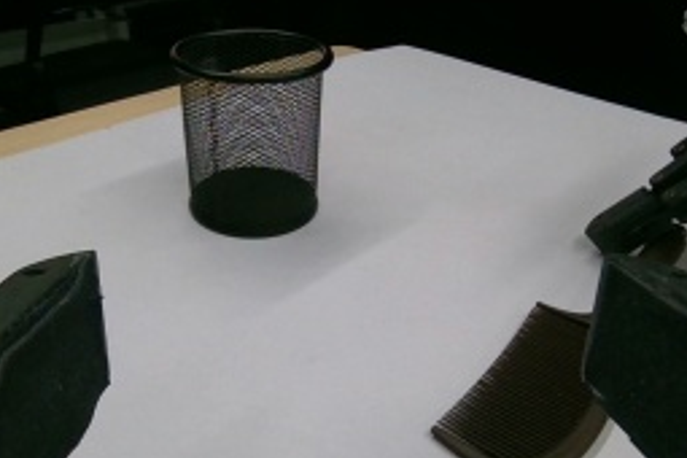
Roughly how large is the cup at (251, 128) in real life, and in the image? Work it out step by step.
True size: about 12.6 cm
Opposite edges: (251, 30), (251, 235)
Size in pixels = 235 - 30 = 205 px
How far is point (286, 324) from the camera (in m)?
0.295
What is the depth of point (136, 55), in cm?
132.1
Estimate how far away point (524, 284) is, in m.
0.330
